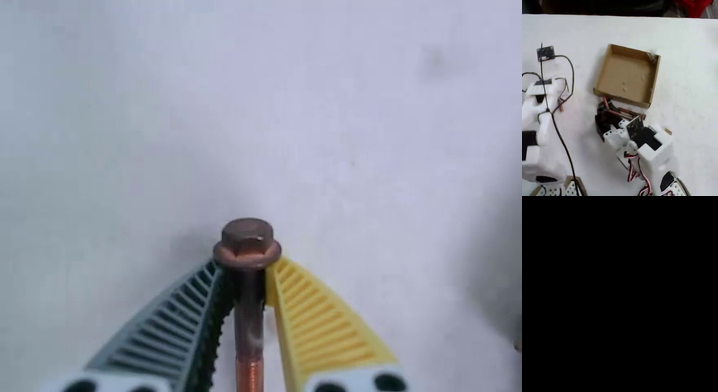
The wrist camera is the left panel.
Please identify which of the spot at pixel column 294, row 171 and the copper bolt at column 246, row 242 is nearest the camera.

The copper bolt at column 246, row 242.

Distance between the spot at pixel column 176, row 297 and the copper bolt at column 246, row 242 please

Around 2.5 cm, point to point.

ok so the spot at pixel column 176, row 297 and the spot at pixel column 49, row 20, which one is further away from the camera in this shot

The spot at pixel column 49, row 20, I'd say.

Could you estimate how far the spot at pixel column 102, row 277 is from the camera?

14.0 cm.

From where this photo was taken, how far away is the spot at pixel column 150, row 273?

Roughly 14.0 cm from the viewpoint.

